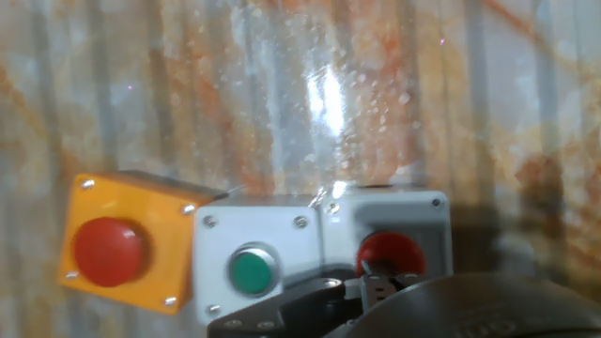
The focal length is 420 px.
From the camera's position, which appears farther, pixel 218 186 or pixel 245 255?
pixel 218 186

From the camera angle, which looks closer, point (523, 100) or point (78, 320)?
point (523, 100)

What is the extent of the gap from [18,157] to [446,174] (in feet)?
1.067

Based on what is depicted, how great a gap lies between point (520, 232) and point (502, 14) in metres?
0.152

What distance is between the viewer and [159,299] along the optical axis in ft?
0.851

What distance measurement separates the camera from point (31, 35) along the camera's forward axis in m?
0.325

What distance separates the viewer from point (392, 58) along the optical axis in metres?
0.301

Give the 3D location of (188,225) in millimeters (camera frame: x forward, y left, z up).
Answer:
(255, 71, -33)

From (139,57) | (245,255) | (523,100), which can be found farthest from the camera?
(139,57)

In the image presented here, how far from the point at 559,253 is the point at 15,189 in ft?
1.341

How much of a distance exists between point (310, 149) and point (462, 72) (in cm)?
11.9

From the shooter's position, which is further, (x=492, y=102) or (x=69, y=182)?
(x=69, y=182)

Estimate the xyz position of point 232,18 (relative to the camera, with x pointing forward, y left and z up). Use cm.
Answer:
(31.0, 5.4, 11.1)

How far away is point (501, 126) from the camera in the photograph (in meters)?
0.297

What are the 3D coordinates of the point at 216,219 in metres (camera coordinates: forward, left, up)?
(0.247, 0.052, -0.028)

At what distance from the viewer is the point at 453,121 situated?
0.300 m

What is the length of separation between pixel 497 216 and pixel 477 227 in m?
0.016

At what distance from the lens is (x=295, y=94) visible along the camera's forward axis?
30.9 centimetres

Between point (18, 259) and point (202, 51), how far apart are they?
0.220 meters

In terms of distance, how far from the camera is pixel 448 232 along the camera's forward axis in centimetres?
23.8

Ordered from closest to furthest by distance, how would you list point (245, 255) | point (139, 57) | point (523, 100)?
1. point (245, 255)
2. point (523, 100)
3. point (139, 57)

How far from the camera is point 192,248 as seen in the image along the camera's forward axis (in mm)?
260

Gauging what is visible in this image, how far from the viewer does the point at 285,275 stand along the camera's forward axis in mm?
243
